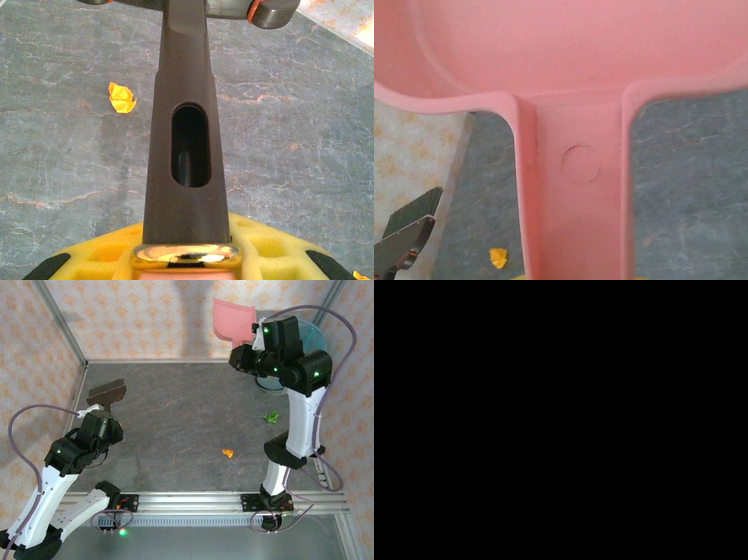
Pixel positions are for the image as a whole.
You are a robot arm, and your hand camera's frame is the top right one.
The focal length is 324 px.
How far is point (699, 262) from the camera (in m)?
0.510
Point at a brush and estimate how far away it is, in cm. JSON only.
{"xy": [401, 240], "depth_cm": 45.4}
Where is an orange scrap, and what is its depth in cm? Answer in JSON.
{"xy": [498, 258], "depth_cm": 68.2}
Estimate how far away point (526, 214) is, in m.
0.075
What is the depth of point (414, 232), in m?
0.444
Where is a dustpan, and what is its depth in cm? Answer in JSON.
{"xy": [571, 50], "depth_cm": 10.8}
